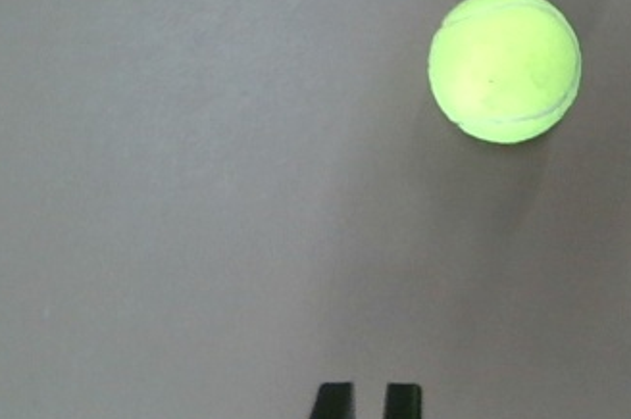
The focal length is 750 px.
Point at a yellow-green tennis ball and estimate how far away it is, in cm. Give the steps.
Pixel: (504, 66)
Edge pixels: (428, 67), (581, 67)
Apparent size = 581 − 428 = 153 px
Real size ≈ 6.4 cm
Distance = focal length × real size ÷ apparent size = 750 × 6.4 ÷ 153 = 31.4 cm
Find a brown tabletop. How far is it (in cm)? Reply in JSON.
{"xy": [47, 60], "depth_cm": 33.8}
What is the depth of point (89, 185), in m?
0.347
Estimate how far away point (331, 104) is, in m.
0.350
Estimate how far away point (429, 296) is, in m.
0.364
